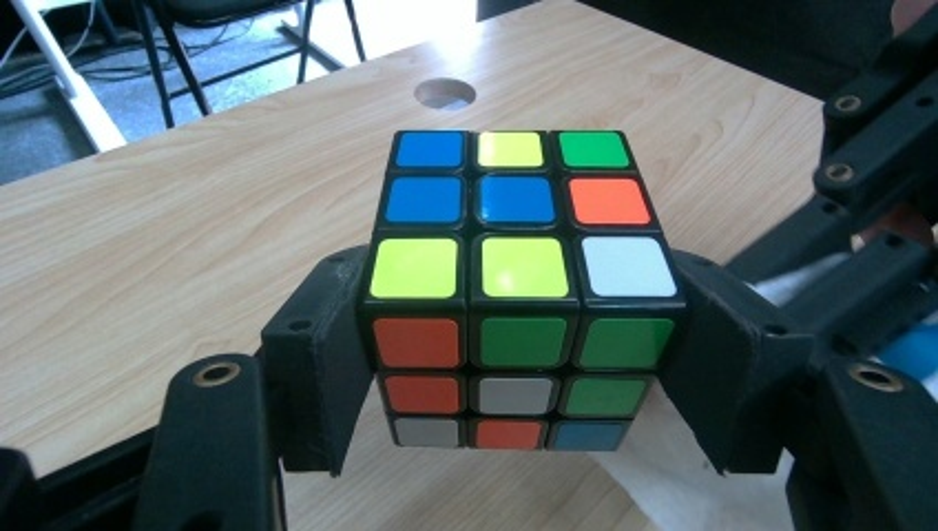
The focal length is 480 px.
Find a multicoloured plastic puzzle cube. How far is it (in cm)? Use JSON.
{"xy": [523, 306], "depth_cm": 7.3}
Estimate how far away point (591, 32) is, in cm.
47.7
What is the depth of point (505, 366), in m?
0.084
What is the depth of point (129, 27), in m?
1.643
